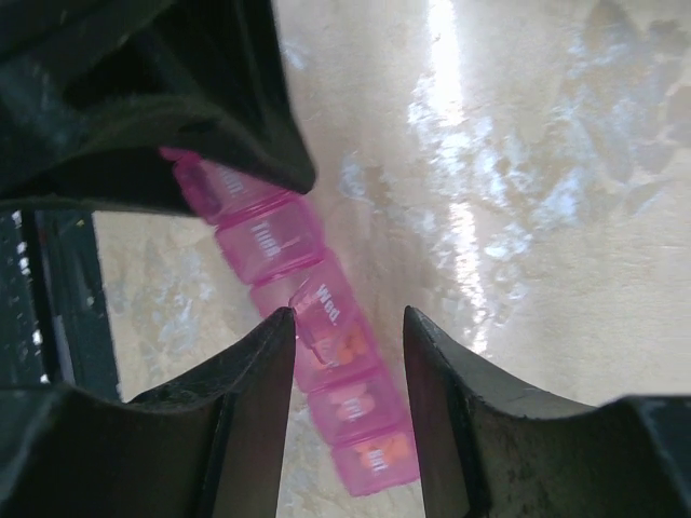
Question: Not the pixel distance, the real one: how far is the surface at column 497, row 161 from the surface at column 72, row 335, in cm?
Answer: about 24.9 cm

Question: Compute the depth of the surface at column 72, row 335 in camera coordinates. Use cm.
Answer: about 24.1 cm

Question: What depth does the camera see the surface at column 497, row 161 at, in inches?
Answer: about 7.9 in

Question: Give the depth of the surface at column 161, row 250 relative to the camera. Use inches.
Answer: about 8.8 in

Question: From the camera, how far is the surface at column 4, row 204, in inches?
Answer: about 4.3 in

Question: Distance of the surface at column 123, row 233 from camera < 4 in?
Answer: no

